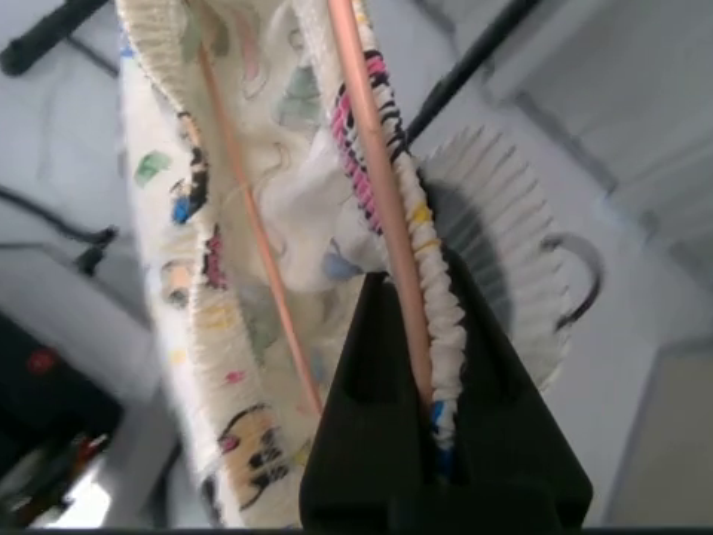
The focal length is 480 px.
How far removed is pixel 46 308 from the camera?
700 millimetres

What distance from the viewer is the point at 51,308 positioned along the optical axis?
70.1 cm

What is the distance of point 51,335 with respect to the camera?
69.4 centimetres

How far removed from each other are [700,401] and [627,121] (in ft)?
2.474

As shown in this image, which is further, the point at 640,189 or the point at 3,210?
the point at 640,189

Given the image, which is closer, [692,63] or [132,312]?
[132,312]

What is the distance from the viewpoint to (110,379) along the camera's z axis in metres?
0.700

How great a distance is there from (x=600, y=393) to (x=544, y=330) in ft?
2.305

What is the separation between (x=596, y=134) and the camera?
4.372 ft

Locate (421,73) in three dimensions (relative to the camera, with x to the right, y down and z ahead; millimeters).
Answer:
(178, -530, 1308)

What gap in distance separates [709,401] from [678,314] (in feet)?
1.139

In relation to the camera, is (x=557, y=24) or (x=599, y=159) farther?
(x=599, y=159)

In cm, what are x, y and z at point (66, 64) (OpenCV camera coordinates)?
(-60.6, -42.4, 101.7)

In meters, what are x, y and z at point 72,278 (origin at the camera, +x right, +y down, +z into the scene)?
(-0.417, 0.016, 0.716)

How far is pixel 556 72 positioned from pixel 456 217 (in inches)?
23.73

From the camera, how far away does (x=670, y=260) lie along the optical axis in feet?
4.855

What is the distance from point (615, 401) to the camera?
1.310 m

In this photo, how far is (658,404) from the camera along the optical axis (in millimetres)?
1283

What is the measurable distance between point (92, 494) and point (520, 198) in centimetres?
77.8

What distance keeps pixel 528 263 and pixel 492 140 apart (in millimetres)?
216

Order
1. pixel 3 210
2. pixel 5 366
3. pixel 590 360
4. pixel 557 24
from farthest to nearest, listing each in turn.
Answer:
1. pixel 590 360
2. pixel 557 24
3. pixel 3 210
4. pixel 5 366

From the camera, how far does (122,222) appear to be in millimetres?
990

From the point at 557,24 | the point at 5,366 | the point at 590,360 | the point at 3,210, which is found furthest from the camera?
the point at 590,360
